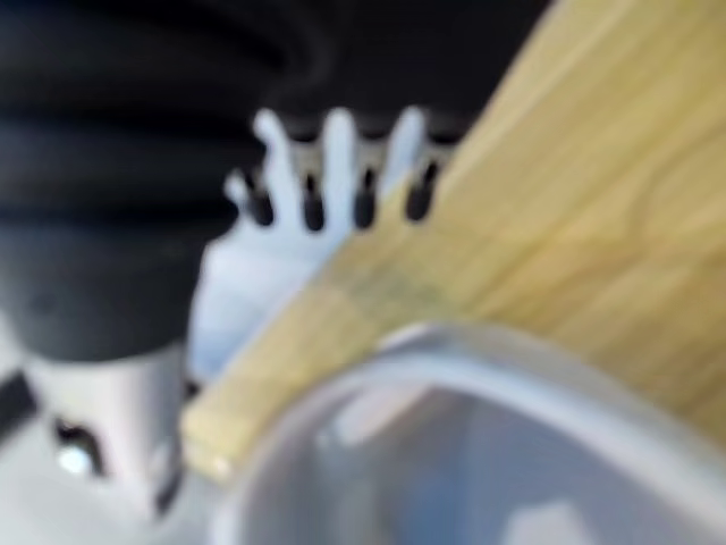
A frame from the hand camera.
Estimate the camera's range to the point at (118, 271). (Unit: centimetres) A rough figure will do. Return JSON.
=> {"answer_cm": 6}
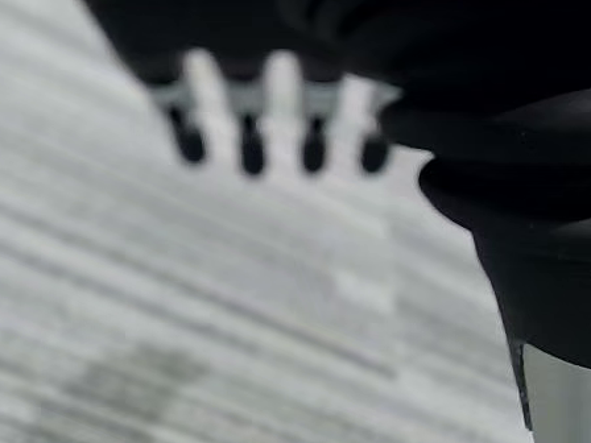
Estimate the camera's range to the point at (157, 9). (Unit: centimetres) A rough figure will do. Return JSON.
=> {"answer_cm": 9}
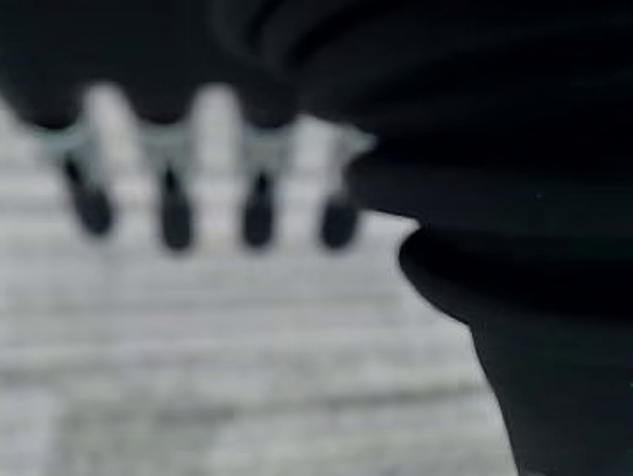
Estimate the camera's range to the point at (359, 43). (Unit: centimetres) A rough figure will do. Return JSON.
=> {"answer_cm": 7}
